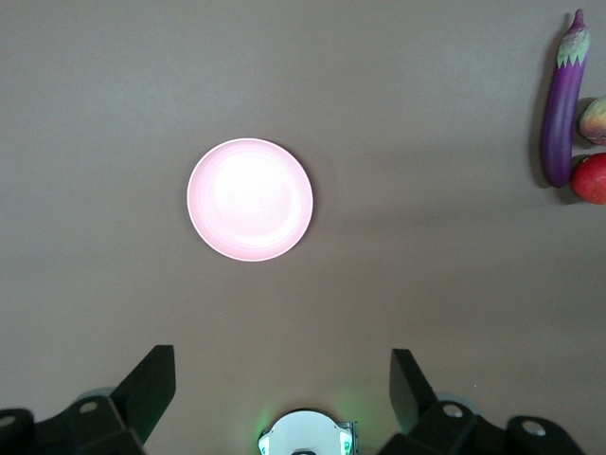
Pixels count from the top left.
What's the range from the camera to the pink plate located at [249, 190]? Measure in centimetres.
59.2 cm
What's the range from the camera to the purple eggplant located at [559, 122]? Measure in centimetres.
54.4 cm
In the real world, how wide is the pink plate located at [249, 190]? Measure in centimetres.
19.6 cm
